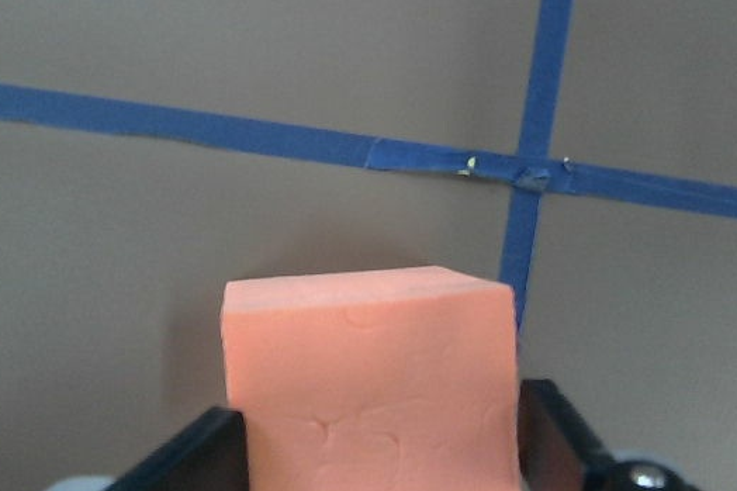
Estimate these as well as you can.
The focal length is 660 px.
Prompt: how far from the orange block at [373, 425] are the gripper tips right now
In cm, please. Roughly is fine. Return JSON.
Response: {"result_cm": 2}

